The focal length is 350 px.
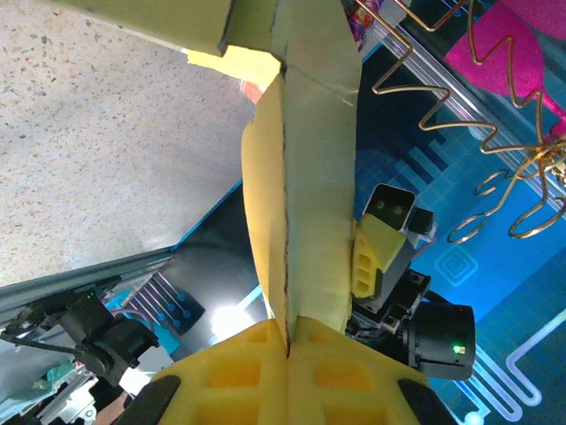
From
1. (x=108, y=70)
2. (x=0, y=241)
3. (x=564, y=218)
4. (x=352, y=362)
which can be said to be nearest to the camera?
(x=352, y=362)

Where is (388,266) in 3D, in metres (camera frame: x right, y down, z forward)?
(0.072, 0.037, 0.236)

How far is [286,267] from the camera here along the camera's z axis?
0.08 meters

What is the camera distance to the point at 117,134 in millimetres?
305

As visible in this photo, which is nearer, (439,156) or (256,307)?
(439,156)

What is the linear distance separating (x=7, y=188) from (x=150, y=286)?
2.187 feet

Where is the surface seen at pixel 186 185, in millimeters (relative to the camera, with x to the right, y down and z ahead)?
(-152, -42, 540)

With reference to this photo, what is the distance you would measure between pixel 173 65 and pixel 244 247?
0.59 meters

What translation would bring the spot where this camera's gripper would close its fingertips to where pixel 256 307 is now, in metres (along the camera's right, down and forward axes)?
(-0.067, 0.200, 0.750)

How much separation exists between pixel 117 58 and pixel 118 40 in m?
0.01

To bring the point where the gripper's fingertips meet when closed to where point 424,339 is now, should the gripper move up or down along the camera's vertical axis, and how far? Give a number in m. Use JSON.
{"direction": "down", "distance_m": 0.082}

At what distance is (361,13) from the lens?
44.0 centimetres

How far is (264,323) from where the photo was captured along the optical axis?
8.4 centimetres

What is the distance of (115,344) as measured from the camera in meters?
0.50

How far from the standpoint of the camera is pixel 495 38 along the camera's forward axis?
36.9cm

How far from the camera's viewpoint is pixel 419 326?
12.33 inches

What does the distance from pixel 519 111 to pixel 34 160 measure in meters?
0.78

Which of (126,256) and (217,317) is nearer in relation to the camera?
(126,256)

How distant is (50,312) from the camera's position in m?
0.49

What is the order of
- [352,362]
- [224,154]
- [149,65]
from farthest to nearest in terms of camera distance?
[224,154], [149,65], [352,362]

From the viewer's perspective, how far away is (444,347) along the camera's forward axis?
0.31m

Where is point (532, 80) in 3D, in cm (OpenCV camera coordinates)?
(26.5, -14.0, 36.1)

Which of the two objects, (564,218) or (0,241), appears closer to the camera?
(0,241)

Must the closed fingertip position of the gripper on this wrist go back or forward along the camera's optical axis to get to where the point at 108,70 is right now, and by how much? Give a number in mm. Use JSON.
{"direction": "forward", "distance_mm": 148}

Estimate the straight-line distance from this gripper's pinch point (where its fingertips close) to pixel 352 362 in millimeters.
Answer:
27

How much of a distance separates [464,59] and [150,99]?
0.35m

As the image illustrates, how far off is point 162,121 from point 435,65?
65.2cm
